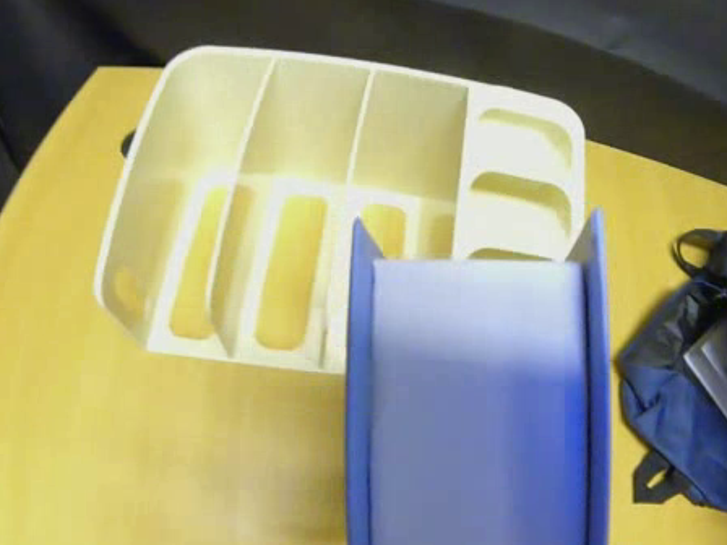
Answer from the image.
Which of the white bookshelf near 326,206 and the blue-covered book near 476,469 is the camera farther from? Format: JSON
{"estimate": "white bookshelf"}

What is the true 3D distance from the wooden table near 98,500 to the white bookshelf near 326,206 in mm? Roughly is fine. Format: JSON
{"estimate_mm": 382}

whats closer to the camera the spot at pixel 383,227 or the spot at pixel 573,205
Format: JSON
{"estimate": "spot at pixel 573,205"}

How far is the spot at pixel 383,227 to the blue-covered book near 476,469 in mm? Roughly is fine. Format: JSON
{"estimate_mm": 436}

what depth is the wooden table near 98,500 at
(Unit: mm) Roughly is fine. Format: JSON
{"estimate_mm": 366}

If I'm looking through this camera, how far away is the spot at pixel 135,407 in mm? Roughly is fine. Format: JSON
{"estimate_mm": 410}

